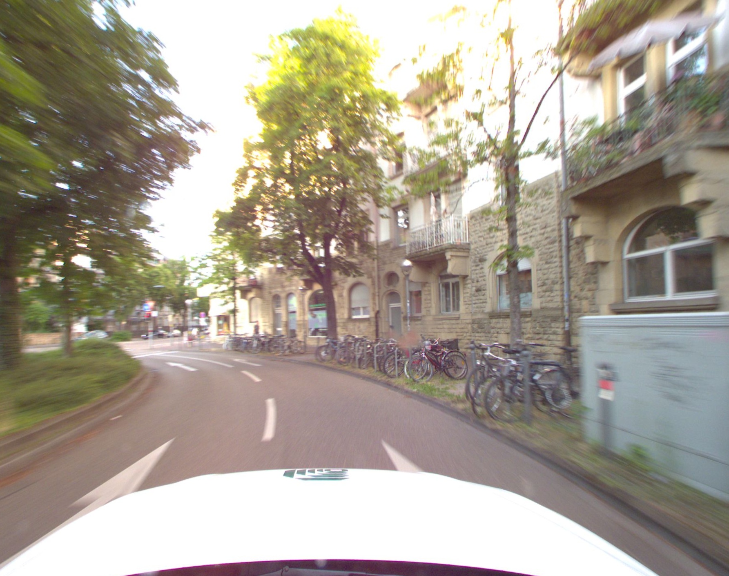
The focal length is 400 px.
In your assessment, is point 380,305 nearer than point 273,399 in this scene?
No

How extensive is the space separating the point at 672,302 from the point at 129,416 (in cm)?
1104

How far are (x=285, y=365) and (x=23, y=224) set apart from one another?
32.9 ft

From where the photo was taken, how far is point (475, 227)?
15.9m

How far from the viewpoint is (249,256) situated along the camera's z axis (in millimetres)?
20879

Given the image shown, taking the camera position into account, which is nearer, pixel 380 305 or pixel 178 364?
pixel 178 364

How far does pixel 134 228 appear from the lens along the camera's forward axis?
11713mm

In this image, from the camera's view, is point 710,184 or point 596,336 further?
point 710,184

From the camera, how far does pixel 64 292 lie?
45.4 ft

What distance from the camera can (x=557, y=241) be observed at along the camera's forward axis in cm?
1246

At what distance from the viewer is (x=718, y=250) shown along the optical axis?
8.36 metres

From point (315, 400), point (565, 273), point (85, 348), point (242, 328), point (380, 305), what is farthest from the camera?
point (242, 328)

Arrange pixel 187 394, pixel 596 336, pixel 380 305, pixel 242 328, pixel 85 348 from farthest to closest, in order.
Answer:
pixel 242 328 > pixel 380 305 > pixel 85 348 > pixel 187 394 > pixel 596 336

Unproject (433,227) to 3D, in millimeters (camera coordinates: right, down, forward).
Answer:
(2692, -2376, 16938)

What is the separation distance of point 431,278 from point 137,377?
41.3ft

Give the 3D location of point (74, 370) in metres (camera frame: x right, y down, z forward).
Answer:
(-7.22, 2.01, 8.84)

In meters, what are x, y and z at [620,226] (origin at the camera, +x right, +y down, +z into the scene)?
(5.94, -1.39, 10.45)

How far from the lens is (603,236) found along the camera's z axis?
35.4ft

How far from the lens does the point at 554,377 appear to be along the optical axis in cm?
620

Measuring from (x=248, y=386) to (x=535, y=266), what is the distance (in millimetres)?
9390

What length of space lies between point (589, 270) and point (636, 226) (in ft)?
8.15

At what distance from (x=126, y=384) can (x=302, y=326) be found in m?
18.1

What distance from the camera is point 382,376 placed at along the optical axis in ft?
36.3
